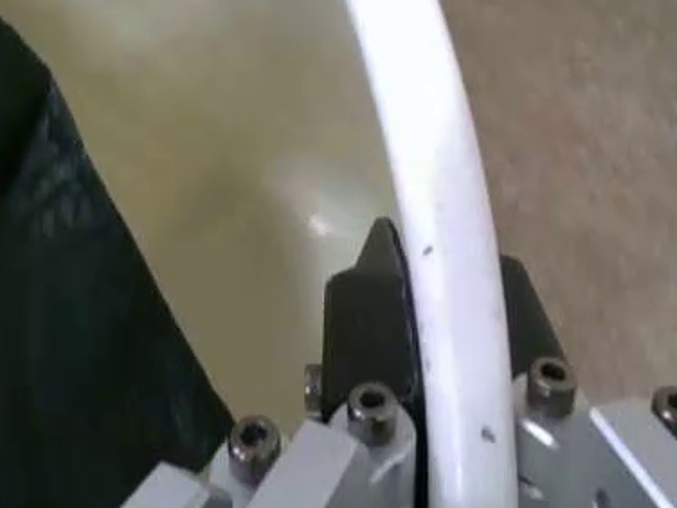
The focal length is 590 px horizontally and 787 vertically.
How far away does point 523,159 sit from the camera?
36.3 centimetres

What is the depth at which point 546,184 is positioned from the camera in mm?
360

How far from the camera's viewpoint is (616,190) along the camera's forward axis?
355mm

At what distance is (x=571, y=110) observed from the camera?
363mm

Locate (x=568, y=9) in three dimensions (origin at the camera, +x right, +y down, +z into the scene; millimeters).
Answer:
(148, -117, 371)

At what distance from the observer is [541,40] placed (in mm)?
370

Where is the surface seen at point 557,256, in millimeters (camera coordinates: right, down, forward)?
(134, 1, 354)

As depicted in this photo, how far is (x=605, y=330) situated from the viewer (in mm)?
347

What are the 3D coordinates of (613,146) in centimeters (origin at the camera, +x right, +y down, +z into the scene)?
(17.0, -5.0, 35.8)

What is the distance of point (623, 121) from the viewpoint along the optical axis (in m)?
0.359

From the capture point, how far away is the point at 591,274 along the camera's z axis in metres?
0.351

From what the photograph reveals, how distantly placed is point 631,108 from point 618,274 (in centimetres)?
7.9

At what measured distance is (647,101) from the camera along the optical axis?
14.11 inches
